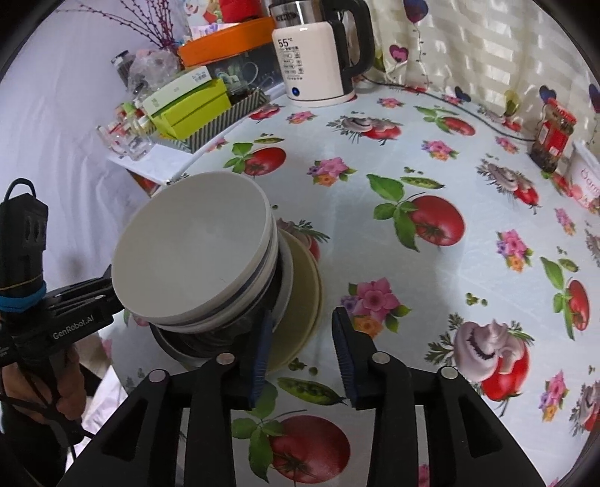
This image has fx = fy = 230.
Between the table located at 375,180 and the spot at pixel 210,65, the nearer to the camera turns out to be the table located at 375,180.
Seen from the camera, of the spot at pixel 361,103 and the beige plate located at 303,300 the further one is the spot at pixel 361,103.
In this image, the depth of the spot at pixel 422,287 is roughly 0.183m.
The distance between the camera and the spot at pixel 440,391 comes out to 0.056m.
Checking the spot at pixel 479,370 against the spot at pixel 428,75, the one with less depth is the spot at pixel 479,370.
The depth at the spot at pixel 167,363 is 0.195m.
